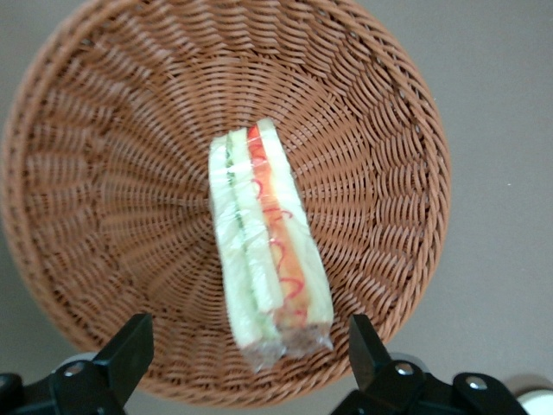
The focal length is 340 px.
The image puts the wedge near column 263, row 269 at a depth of 15.8 centimeters.
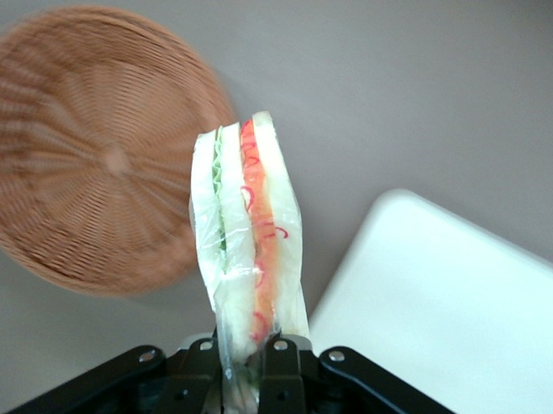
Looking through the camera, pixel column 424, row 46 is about 36.2 centimeters away.
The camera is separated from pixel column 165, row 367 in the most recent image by 11.0 centimeters.
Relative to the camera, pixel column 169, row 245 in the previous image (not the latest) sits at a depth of 26.1 centimeters.
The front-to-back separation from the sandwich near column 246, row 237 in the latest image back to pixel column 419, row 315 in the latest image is 27.6 centimeters.
